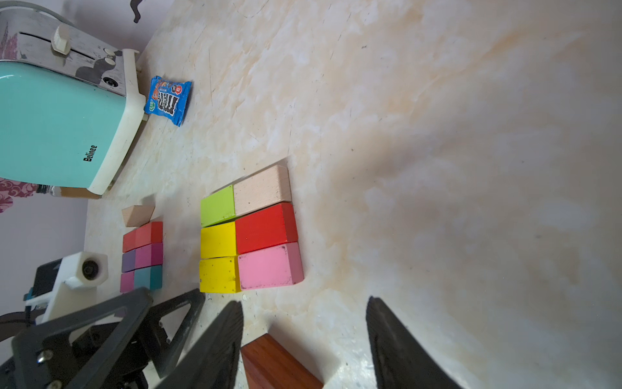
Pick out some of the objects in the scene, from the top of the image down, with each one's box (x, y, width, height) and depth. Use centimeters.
1. blue candy packet: [144, 76, 47, 50]; 33.3 cm
2. beige block: [233, 165, 59, 52]; 19.1 cm
3. green block: [201, 185, 35, 42]; 23.1 cm
4. red block: [235, 202, 63, 52]; 18.1 cm
5. beige block: [122, 206, 33, 21]; 33.9 cm
6. red block: [122, 221, 41, 32]; 32.0 cm
7. yellow block: [201, 222, 36, 37]; 22.2 cm
8. pink block: [238, 242, 66, 48]; 17.2 cm
9. pink block: [135, 242, 28, 27]; 31.3 cm
10. purple block: [121, 250, 15, 22]; 35.9 cm
11. yellow block: [199, 256, 42, 37]; 21.7 cm
12. brown wooden block: [241, 334, 82, 55]; 15.8 cm

